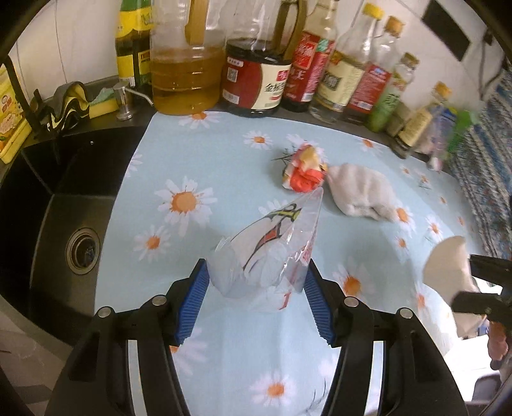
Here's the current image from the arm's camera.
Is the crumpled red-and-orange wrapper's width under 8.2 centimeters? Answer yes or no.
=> yes
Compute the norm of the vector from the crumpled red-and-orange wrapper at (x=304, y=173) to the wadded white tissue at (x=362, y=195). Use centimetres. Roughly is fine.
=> My estimate is 7 centimeters.
